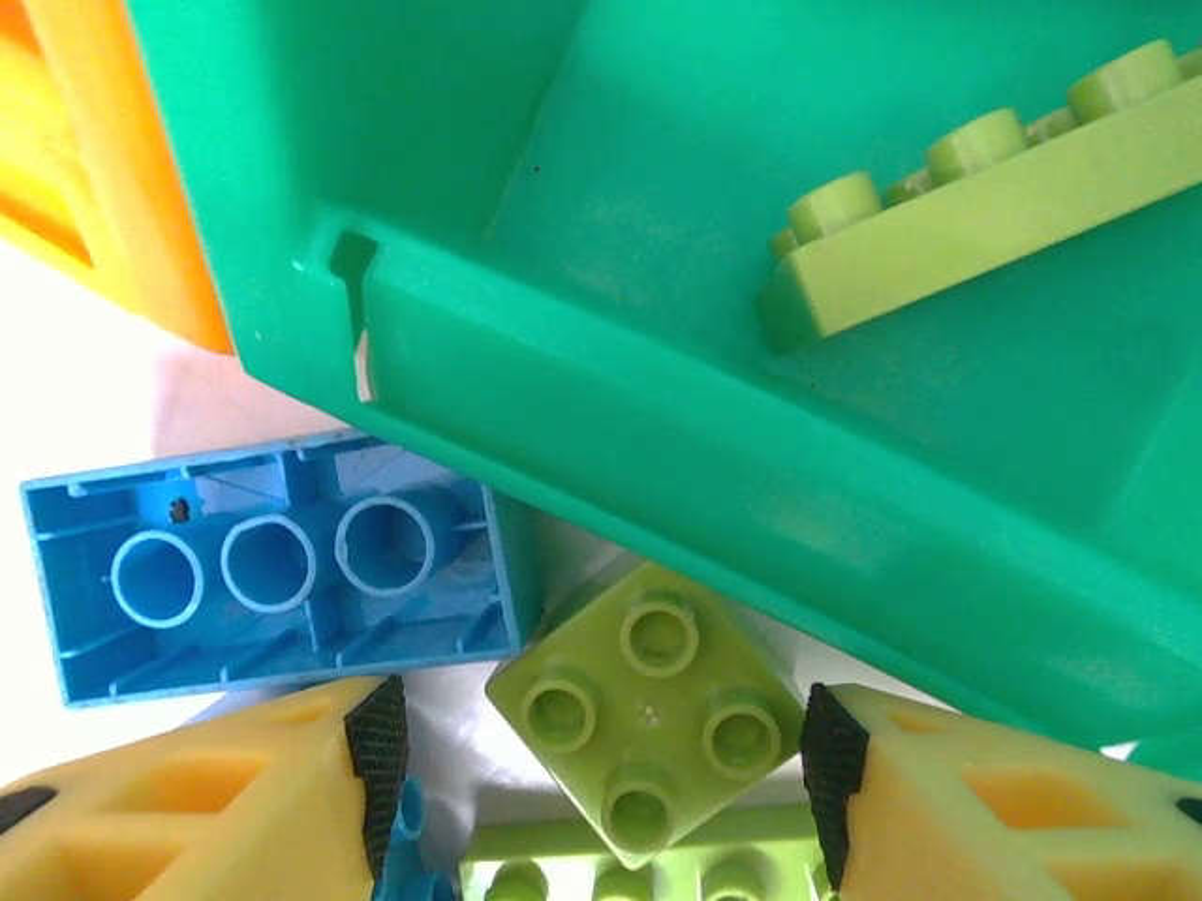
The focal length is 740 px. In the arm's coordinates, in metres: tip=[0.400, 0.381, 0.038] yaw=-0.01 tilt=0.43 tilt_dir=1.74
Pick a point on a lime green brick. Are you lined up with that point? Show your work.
Lime green brick: pixel (652, 704)
Where the gripper would land: (609, 707)
Gap right in the image ~ 0.006 m
Gap up in the image ~ 0.001 m
Image right, in the arm's axes = (cos(yaw), sin(yaw)) = (cos(-0.01), sin(-0.01)) = (1.000, -0.010)
Image up, in the arm's axes = (-sin(yaw), cos(yaw)) = (0.010, 1.000)
Move = gap right * image right + gap up * image up = 0.006 * (1.000, -0.010) + 0.001 * (0.010, 1.000) = (0.006, 0.001) m
New position = tip + move = (0.400, 0.381) + (0.006, 0.001) = (0.406, 0.382) m
Distance to move = sqrt(0.006**2 + 0.001**2) = 0.006 m
Lined up (within 0.02 m)? 0.006 < 0.02, so yes
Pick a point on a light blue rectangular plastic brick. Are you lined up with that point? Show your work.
Light blue rectangular plastic brick: pixel (331, 554)
Where the gripper would land: (609, 707)
Gap right in the image ~ -0.037 m
Gap up in the image ~ 0.020 m
Image right, in the arm's axes = (cos(yaw), sin(yaw)) = (cos(-0.01), sin(-0.01)) = (1.000, -0.010)
Image up, in the arm's axes = (-sin(yaw), cos(yaw)) = (0.010, 1.000)
Move = gap right * image right + gap up * image up = -0.037 * (1.000, -0.010) + 0.020 * (0.010, 1.000) = (-0.037, 0.020) m
New position = tip + move = (0.400, 0.381) + (-0.037, 0.020) = (0.363, 0.401) m
Distance to move = sqrt((-0.037)**2 + 0.020**2) = 0.042 m
Lined up (within 0.02 m)? 0.042 >= 0.02, so no
